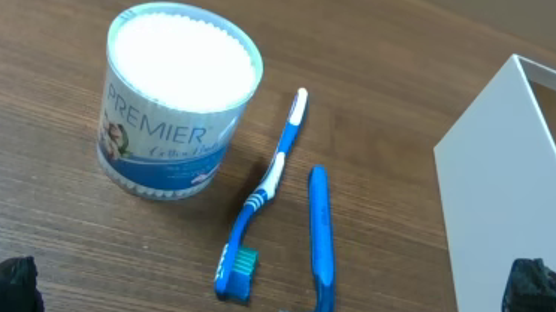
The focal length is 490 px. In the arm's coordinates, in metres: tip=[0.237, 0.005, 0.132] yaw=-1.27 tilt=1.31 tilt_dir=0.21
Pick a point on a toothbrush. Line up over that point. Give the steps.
Toothbrush: at (238, 257)
Spot straight below the gripper: below the picture
Gap right in the picture ≈ 0.029 m
Gap up in the picture ≈ 0.089 m
Picture right, in the arm's axes = (cos(yaw), sin(yaw)) = (cos(-1.27), sin(-1.27)) = (0.296, -0.955)
Picture up, in the arm's axes = (-sin(yaw), cos(yaw)) = (0.955, 0.296)
Move = gap right × picture right + gap up × picture up = 0.029 × (0.296, -0.955) + 0.089 × (0.955, 0.296) = (0.094, -0.001) m
Target = tip + move = (0.237, 0.005) + (0.094, -0.001) = (0.331, 0.004) m
Length of the move = √(0.094² + (-0.001)²) = 0.094 m
Lined up already (within 0.02 m)? 0.094 ≥ 0.02, so no
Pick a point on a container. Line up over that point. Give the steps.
Container: at (162, 141)
Spot straight below the gripper: below the picture
Gap right in the picture ≈ -0.025 m
Gap up in the picture ≈ 0.119 m
Picture right, in the arm's axes = (cos(yaw), sin(yaw)) = (cos(-1.27), sin(-1.27)) = (0.296, -0.955)
Picture up, in the arm's axes = (-sin(yaw), cos(yaw)) = (0.955, 0.296)
Move = gap right × picture right + gap up × picture up = -0.025 × (0.296, -0.955) + 0.119 × (0.955, 0.296) = (0.106, 0.059) m
Target = tip + move = (0.237, 0.005) + (0.106, 0.059) = (0.343, 0.064) m
Length of the move = √(0.106² + 0.059²) = 0.121 m
Lined up already (within 0.02 m)? 0.121 ≥ 0.02, so no
